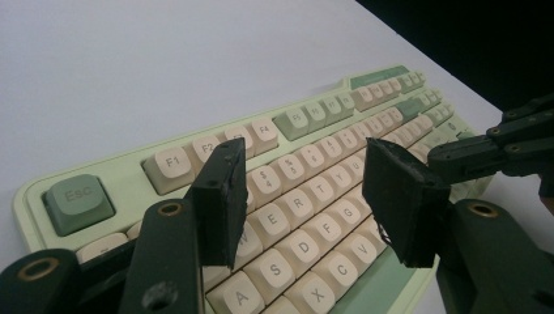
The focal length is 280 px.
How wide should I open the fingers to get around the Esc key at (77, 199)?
roughly 2 centimetres
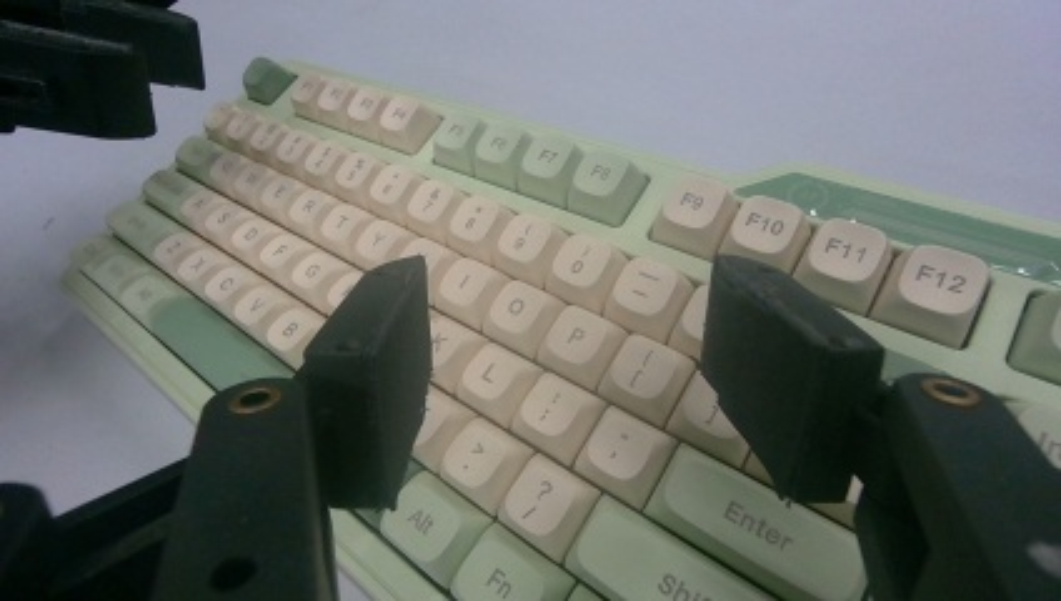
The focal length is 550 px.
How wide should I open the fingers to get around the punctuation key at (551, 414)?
roughly 2 centimetres
